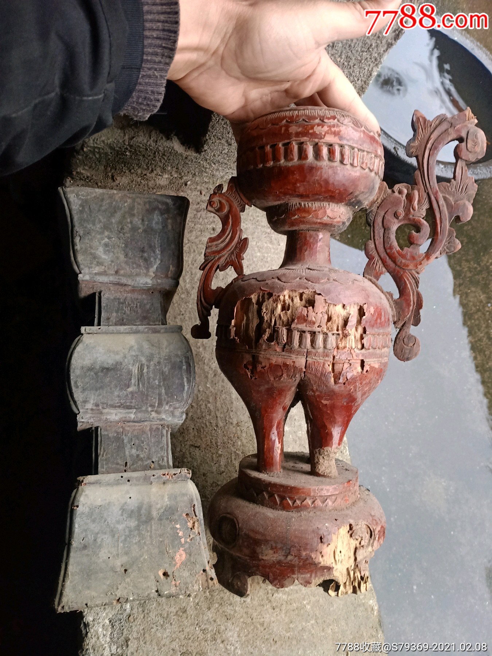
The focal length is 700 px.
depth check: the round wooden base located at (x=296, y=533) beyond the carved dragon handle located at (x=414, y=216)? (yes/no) No.
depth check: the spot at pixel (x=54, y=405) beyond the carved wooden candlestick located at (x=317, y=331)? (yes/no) Yes.
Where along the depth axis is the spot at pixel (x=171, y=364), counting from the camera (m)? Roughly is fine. 0.50 m.
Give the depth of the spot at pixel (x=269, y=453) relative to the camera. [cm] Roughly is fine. 49 cm.
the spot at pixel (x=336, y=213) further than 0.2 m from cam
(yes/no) Yes.
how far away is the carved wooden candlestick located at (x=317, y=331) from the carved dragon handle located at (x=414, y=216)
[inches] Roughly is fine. 5 in.
